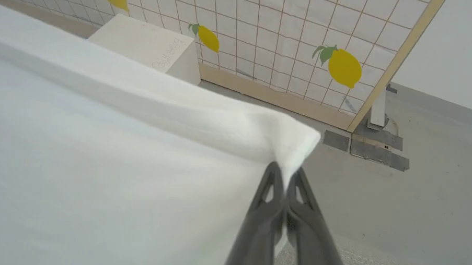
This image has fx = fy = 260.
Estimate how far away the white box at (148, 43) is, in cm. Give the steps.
True size ≈ 24.6 cm
Edges: (103, 26), (198, 63)
Apparent size = √((198 - 103)² + (63 - 26)²) = 102 px
Distance from the camera = focal length · true size / apparent size = 260 · 24.6 / 102 = 62.7 cm
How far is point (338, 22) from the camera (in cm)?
49.6
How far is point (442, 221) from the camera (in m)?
0.631
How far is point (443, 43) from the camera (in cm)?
63.9
